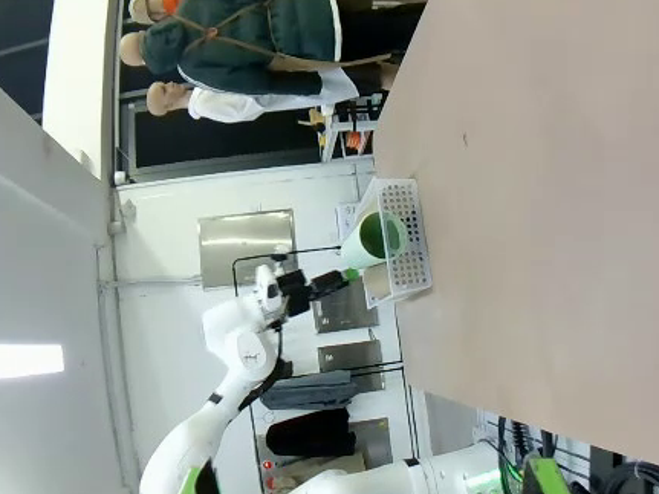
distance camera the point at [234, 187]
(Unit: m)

~4.525 meters

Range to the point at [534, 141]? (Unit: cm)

~50.9 centimeters

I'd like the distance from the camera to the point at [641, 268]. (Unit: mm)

~359 millimeters

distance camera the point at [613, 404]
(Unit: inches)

~15.9 inches

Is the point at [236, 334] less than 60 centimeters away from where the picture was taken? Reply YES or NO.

NO

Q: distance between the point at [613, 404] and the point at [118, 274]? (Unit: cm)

~438.4 centimeters

